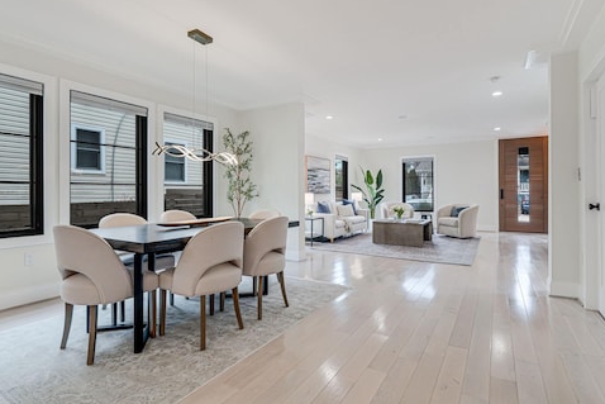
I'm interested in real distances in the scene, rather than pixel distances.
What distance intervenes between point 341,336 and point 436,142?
8127mm

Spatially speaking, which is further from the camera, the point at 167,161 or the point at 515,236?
the point at 515,236

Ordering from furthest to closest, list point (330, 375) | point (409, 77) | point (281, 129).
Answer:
point (281, 129) > point (409, 77) > point (330, 375)

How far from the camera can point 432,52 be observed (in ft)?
11.1

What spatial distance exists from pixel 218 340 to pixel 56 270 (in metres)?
2.16

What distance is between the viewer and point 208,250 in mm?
2257

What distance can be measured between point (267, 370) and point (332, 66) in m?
3.20

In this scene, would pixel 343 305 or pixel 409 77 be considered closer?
pixel 343 305

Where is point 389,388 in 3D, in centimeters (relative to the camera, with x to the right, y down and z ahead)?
(47, 102, 182)

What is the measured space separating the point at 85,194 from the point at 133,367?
244 cm

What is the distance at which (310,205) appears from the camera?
742 centimetres

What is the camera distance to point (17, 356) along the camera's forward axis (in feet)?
6.97

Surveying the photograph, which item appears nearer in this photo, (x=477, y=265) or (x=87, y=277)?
(x=87, y=277)

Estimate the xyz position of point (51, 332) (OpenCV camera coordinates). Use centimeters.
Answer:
(-194, 100, 249)

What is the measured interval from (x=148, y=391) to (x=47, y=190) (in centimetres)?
255

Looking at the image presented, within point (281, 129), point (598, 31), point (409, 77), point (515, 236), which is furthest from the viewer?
point (515, 236)

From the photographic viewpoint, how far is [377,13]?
260 centimetres

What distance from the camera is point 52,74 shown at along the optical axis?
3229 mm

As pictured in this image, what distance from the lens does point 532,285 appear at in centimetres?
380

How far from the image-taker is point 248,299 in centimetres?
331

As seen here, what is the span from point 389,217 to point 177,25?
6.64 metres

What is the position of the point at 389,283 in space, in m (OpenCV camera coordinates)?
(1.03, 0.95, 3.89)

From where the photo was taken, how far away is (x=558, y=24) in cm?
282
